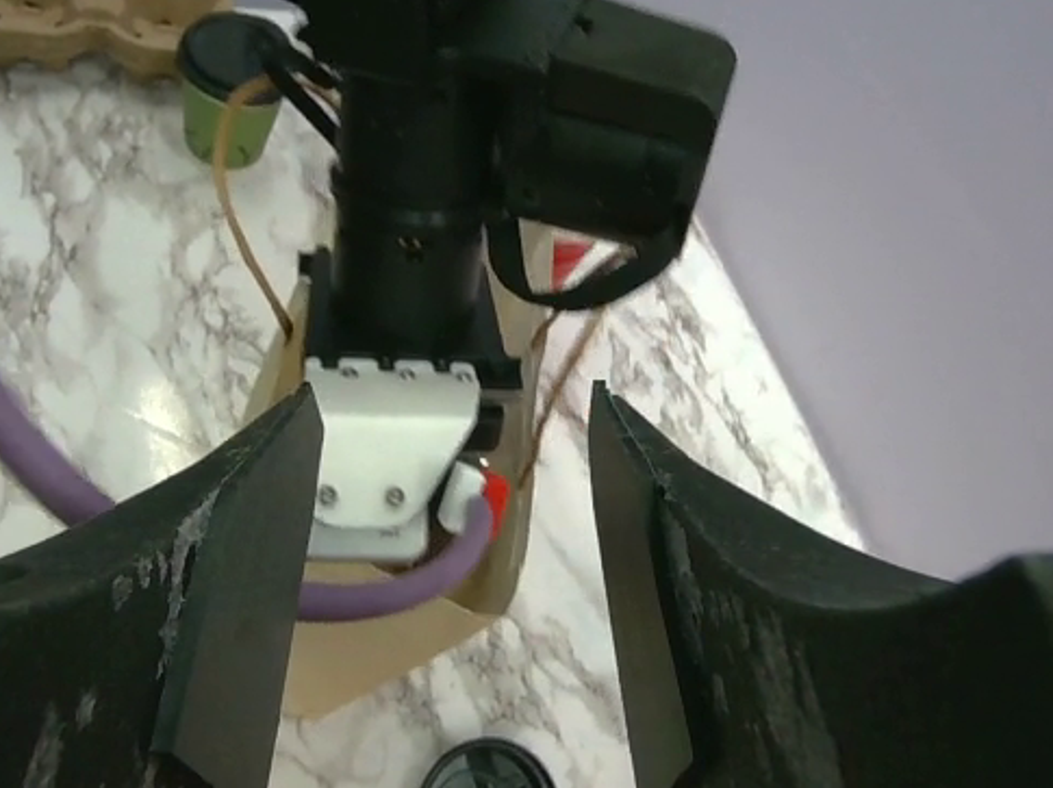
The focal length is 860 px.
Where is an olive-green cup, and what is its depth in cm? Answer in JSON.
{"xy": [226, 46], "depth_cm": 64.1}
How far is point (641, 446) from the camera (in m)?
0.116
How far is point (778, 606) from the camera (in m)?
0.059
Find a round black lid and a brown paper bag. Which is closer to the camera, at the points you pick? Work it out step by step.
Round black lid: at (487, 780), depth ≈ 52.6 cm
Brown paper bag: at (424, 632), depth ≈ 36.4 cm
Comparison: 36.4 < 52.6
Closer: brown paper bag
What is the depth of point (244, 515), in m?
0.105
